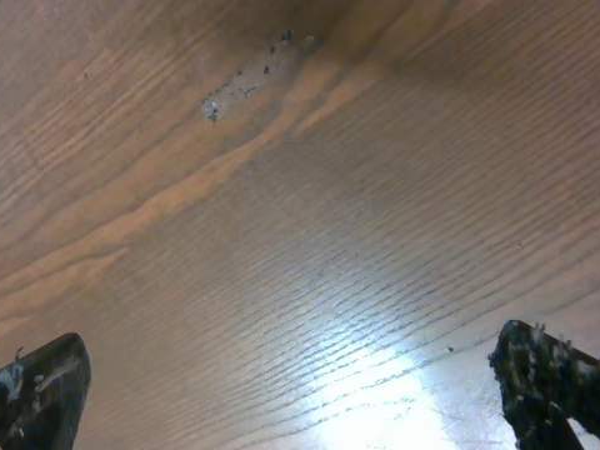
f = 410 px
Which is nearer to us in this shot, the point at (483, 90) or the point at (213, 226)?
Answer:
The point at (483, 90)
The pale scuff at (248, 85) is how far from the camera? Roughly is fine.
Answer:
10 inches
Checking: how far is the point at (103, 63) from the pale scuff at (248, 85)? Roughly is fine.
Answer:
4 inches
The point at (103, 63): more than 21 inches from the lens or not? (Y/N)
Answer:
N
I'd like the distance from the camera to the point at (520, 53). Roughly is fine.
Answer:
9 inches
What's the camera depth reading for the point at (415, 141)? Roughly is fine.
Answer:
9 inches
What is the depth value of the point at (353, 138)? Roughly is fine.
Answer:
10 inches
